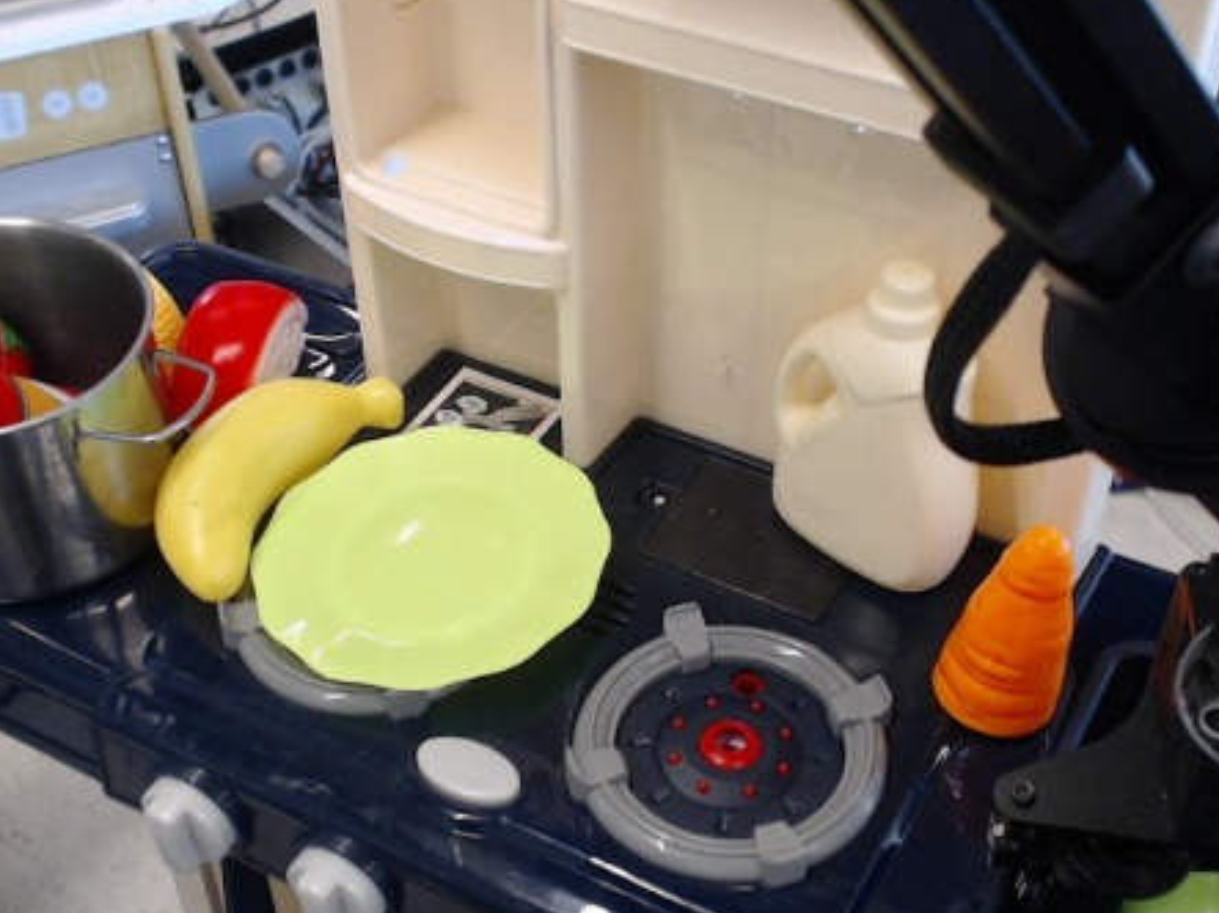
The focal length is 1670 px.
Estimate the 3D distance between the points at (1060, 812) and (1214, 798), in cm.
3.7
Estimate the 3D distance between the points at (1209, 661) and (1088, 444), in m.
0.12
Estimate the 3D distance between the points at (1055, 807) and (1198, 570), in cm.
6.0
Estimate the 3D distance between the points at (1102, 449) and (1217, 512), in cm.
2.9
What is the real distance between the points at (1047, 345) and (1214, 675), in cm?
11.8
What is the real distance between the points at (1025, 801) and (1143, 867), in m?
0.04
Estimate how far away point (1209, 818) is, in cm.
34.5
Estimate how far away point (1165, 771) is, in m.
0.37
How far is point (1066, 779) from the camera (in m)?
0.37
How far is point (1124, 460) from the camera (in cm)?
22.1
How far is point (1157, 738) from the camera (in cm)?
37.2
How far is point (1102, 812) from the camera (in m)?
0.36
